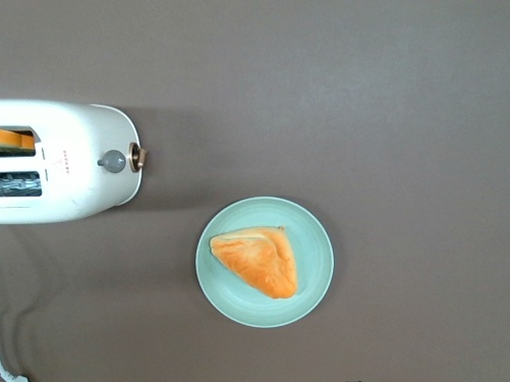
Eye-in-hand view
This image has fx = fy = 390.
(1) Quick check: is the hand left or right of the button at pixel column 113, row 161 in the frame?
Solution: right
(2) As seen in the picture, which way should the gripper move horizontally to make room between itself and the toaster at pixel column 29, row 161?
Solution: right
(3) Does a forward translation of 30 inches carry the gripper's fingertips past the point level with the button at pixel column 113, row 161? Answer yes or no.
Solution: yes
